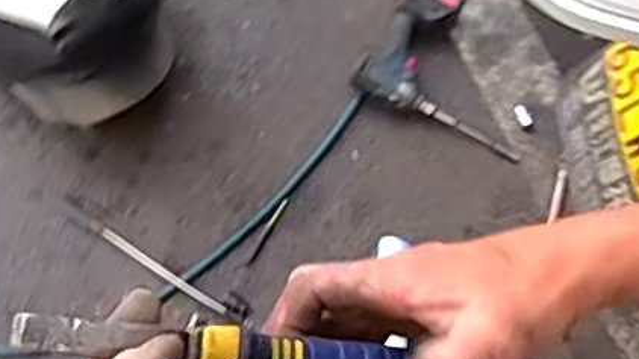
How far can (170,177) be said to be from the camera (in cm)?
143.4

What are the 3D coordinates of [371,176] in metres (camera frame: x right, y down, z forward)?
(0.089, -0.005, 1.443)

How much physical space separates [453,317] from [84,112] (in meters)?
1.058

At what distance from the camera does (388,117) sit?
146.9 centimetres

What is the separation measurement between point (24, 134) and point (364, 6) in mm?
642

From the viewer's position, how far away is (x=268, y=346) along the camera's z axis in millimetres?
329

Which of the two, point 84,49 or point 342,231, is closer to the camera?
point 84,49

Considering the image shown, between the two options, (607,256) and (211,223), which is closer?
(607,256)

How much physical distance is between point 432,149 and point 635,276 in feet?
3.587

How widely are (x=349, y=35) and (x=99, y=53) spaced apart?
20.14 inches

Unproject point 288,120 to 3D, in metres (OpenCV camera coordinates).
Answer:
(-0.053, -0.101, 1.463)

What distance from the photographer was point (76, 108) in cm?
130.4

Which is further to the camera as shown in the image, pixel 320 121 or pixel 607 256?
pixel 320 121

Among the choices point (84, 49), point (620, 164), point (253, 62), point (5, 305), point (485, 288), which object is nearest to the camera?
point (485, 288)

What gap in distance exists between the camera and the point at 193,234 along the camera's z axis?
1.412 meters

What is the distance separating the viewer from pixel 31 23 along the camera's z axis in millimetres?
1187

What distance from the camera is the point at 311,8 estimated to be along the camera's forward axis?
5.243ft

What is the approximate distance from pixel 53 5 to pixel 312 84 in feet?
1.647

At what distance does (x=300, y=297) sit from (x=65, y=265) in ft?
3.660

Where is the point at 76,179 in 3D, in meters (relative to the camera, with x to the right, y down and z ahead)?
(-0.404, 0.000, 1.416)

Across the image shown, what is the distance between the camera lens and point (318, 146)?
4.764 feet

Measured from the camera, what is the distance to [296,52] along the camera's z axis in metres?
1.546

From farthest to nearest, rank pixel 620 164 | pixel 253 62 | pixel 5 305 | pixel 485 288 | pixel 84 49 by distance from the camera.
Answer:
pixel 253 62
pixel 5 305
pixel 84 49
pixel 620 164
pixel 485 288
